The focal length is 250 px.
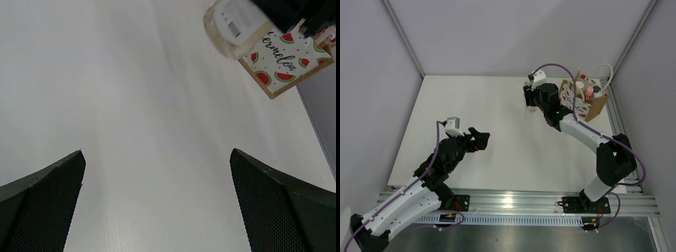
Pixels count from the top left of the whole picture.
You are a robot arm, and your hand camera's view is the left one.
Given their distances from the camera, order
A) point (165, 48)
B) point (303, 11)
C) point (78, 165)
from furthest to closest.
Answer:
1. point (165, 48)
2. point (303, 11)
3. point (78, 165)

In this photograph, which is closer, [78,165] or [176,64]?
[78,165]

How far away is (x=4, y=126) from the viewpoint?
28.4 cm

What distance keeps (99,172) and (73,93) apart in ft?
0.386

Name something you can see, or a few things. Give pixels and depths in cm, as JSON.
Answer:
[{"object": "bag", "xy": [284, 58], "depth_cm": 56.7}, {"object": "flask", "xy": [231, 19], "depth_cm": 33.9}]

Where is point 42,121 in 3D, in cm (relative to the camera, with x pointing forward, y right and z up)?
(31.0, -16.0, 0.6)

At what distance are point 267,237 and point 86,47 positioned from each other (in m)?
0.377

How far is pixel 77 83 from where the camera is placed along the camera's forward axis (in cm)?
35.7

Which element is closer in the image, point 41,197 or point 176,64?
point 41,197

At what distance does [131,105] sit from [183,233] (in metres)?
0.208

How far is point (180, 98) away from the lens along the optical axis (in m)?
0.459

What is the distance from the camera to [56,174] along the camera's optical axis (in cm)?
10.8

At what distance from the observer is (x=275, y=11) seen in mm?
301

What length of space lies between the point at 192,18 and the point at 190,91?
214mm

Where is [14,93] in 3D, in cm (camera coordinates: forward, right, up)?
(30.4, -19.4, 4.0)

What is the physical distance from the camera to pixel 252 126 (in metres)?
0.546

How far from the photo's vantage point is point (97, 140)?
0.340m

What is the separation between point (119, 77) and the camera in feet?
1.318
